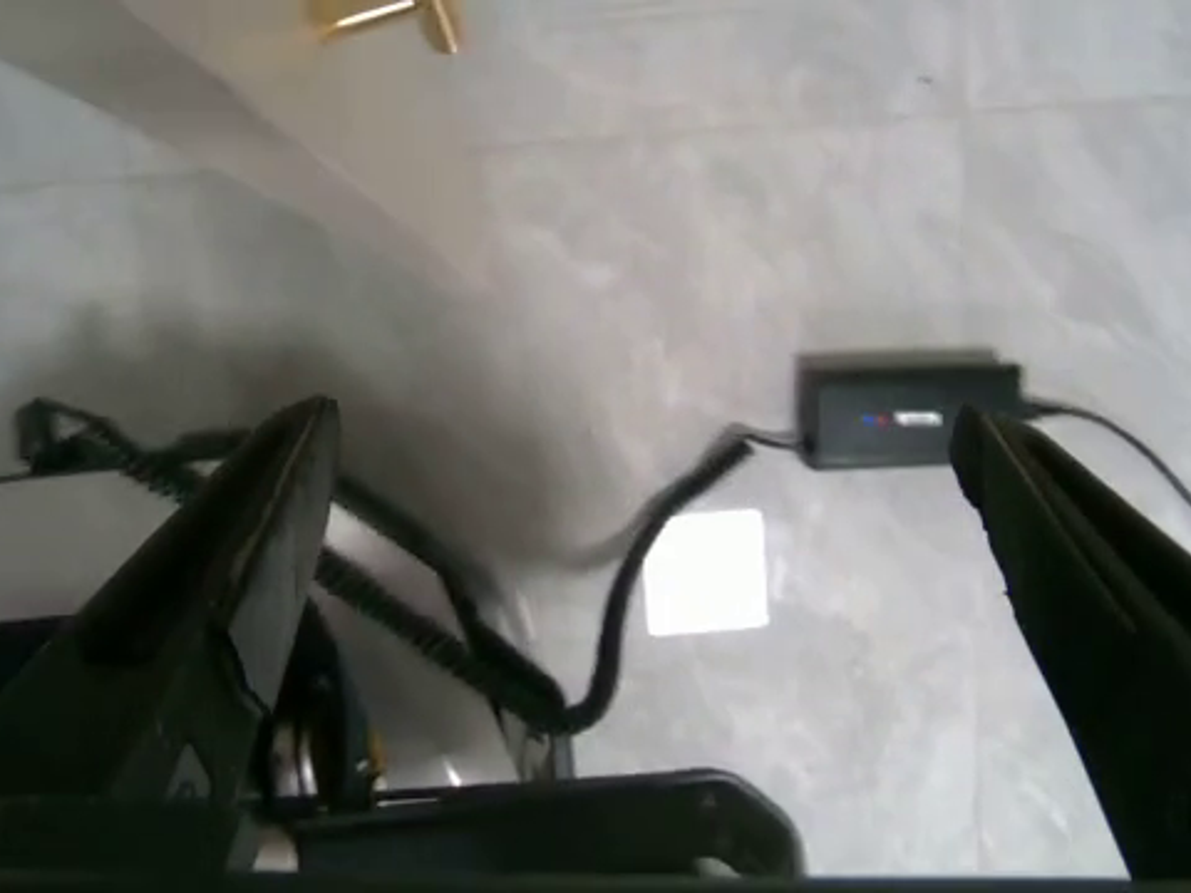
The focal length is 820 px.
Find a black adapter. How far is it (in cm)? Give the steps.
Pixel: (884, 400)
Edges: (908, 354), (913, 465)
Size in pixels = sqrt((913 - 908)**2 + (465 - 354)**2) = 111 px
Real size ~ 11.3 cm
Distance from the camera = focal length * real size / size in pixels = 820 * 11.3 / 111 = 83.5 cm
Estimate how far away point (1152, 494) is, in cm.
84.9
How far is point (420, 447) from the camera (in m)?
0.801
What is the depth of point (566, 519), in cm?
82.3
